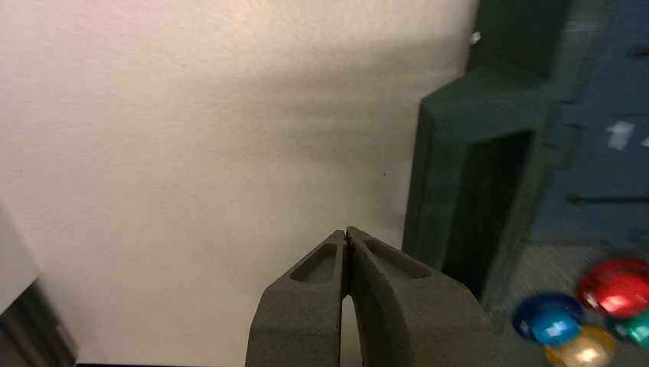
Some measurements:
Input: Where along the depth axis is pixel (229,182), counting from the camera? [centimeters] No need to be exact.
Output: 23 cm.
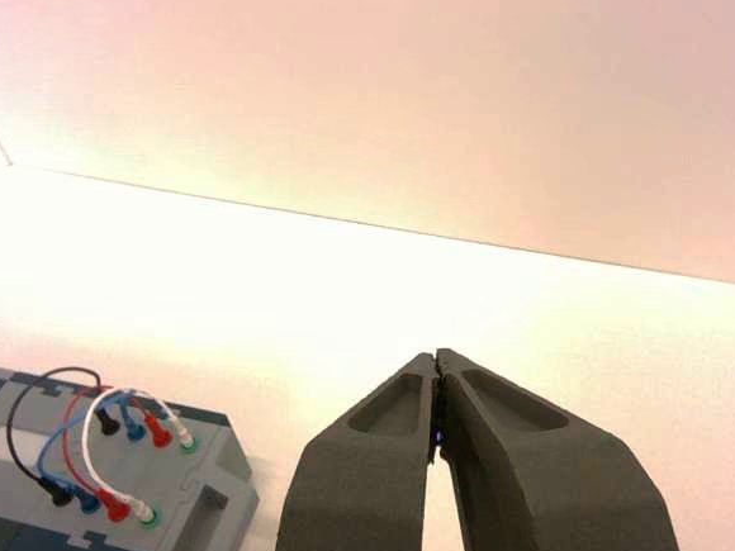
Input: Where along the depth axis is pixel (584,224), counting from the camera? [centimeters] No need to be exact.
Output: 63 cm.
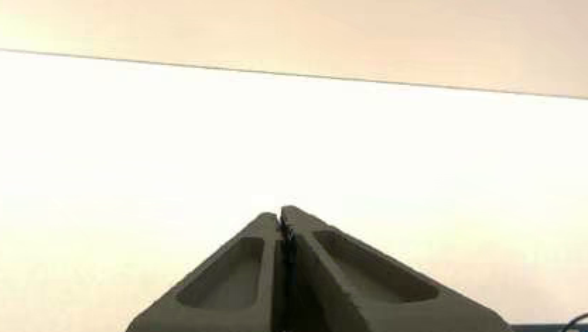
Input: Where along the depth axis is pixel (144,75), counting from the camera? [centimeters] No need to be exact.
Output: 69 cm.
